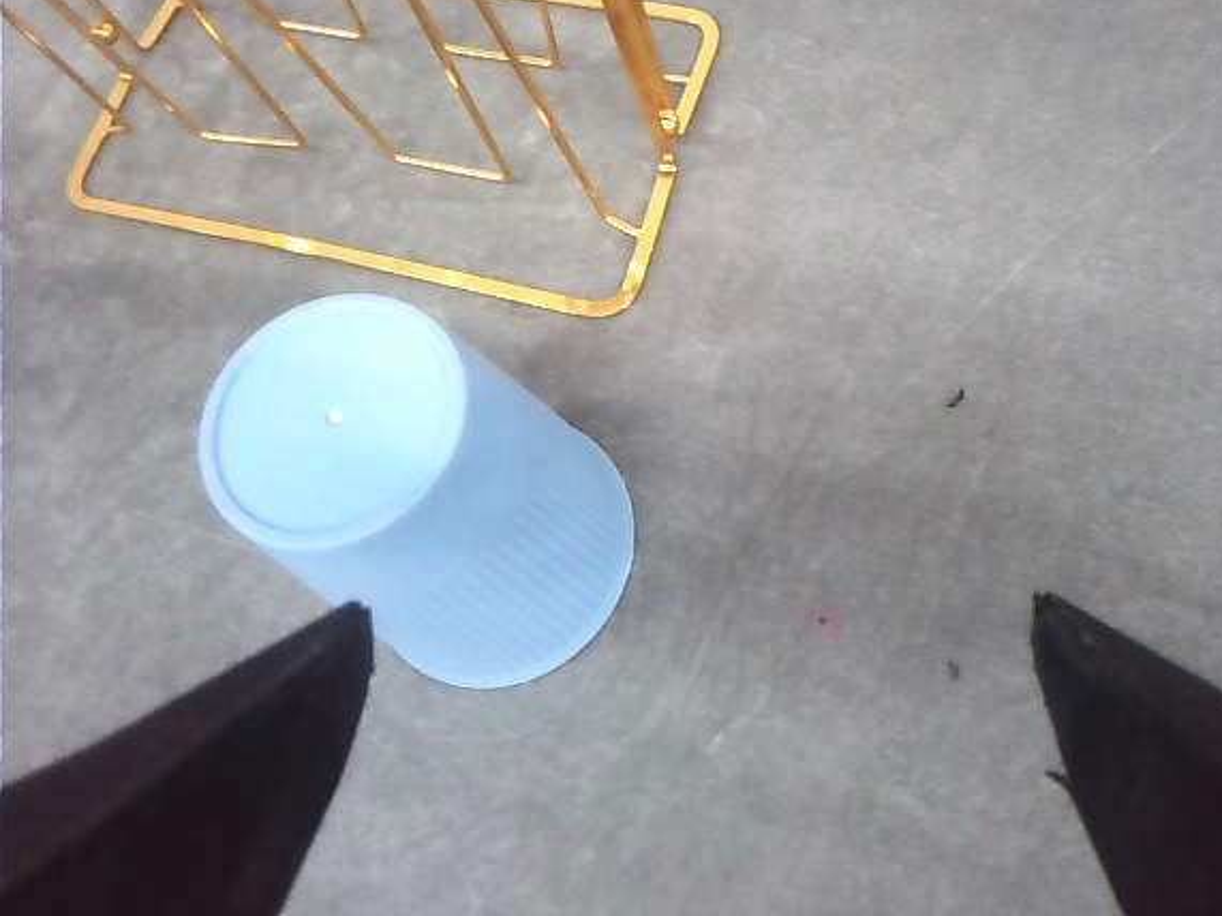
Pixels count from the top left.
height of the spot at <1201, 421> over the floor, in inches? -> 0.0 inches
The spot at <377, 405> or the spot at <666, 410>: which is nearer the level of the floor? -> the spot at <666, 410>
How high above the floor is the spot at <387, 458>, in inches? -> 4.2 inches
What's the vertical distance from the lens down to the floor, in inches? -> 11.0 inches
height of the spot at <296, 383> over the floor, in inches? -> 4.2 inches
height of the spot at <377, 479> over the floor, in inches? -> 4.2 inches
